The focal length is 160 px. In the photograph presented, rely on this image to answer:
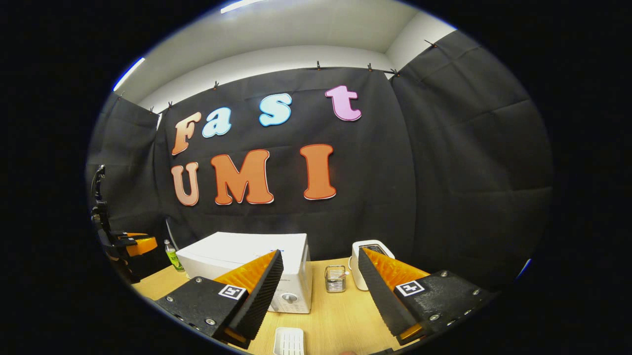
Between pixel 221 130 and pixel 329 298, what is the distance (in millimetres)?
1039

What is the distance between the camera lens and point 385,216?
0.756 meters

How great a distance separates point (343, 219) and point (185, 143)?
3.559ft

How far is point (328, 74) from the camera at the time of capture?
2.586 feet

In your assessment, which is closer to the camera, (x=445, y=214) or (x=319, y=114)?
(x=445, y=214)

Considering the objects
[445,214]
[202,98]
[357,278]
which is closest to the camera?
[357,278]

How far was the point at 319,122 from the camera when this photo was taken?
2.519 ft

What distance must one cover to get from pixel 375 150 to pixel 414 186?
32.3 cm

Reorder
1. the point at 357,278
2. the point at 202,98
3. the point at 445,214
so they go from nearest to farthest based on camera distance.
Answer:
the point at 357,278
the point at 445,214
the point at 202,98

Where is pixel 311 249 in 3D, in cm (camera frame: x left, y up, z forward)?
(2.8, -39.7, 73.8)

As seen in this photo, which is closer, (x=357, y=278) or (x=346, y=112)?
(x=357, y=278)

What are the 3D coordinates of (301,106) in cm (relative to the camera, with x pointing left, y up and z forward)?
(8.4, 46.2, 77.2)

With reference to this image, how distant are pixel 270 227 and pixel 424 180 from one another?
2.827 ft

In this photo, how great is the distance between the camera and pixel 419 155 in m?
0.747

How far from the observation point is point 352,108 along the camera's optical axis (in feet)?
2.593

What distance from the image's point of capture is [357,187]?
758mm

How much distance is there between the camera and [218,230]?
0.731 meters

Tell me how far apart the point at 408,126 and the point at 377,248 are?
808 millimetres

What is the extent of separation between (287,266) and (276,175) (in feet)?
1.713

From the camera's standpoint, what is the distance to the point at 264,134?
753 millimetres

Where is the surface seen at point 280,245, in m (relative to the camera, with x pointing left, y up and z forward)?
(0.116, -0.231, 0.455)

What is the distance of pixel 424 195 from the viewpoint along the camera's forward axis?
2.358 feet

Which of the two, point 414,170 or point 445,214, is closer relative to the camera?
point 445,214
